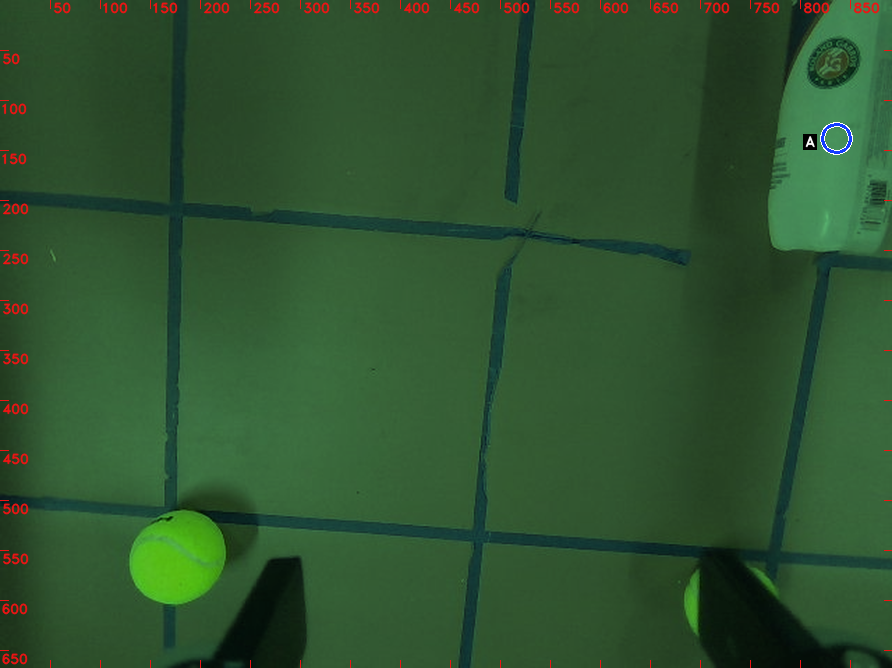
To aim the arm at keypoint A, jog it 22.7 centimetres right and 15.5 centimetres up.
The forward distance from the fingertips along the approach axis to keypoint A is 26.0 centimetres.
